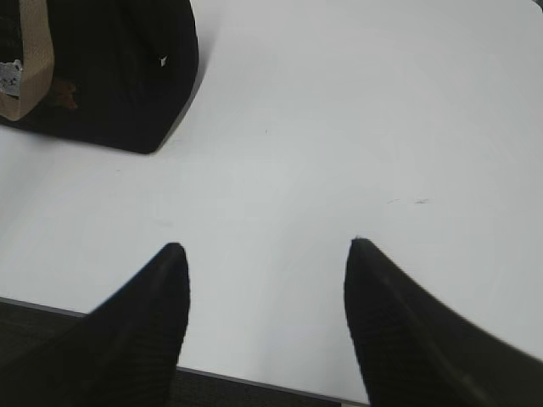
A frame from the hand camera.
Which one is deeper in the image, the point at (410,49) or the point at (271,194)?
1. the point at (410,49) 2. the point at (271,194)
1
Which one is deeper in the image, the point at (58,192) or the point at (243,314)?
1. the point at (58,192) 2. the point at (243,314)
1
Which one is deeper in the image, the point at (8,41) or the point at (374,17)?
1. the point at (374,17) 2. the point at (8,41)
1
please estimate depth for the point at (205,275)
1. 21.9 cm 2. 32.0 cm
2
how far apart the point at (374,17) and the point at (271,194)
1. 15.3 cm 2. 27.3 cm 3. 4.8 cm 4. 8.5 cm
2
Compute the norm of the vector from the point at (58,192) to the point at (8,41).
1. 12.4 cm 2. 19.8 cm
1
